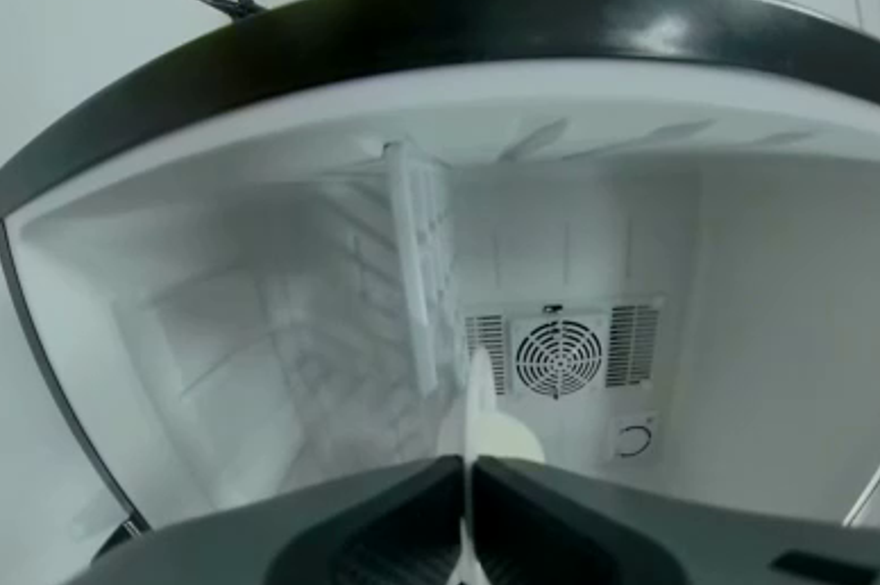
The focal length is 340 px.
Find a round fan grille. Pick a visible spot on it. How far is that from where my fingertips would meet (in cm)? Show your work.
Where the fingertips would meet: at (493, 446), depth: about 11.0 cm
Round fan grille: at (559, 354), depth: about 29.6 cm
Forward = object depth - fingertip depth = 29.6 - 11.0 = 18.6 cm
Right of the fingertips: about 7.2 cm
Down from the fingertips: about 0.6 cm
Total distance = sqrt(forward^2 + right^2 + down^2) = sqrt(18.6^2 + 7.2^2 + 0.6^2) = 20.0 cm
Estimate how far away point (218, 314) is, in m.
0.21
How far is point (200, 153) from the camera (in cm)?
6.6
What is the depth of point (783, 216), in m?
0.17
